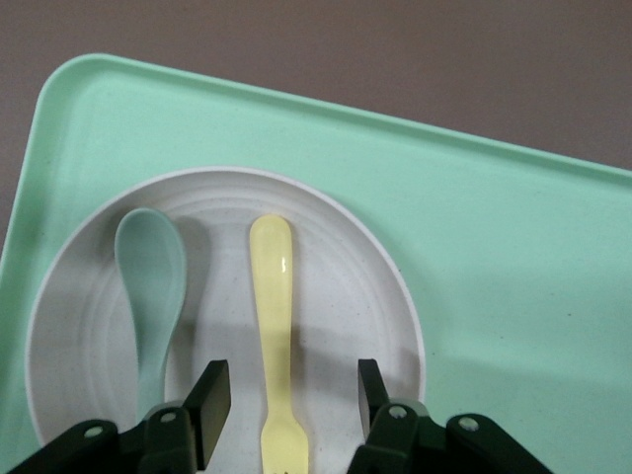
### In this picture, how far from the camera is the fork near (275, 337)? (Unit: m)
0.201 m

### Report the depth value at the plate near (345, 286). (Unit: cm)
20.3 cm

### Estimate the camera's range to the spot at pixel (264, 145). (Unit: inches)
8.3 in

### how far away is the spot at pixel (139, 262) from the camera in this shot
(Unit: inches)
7.6 in

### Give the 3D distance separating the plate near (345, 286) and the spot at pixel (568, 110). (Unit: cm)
15.4 cm

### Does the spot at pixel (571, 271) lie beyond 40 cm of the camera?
No

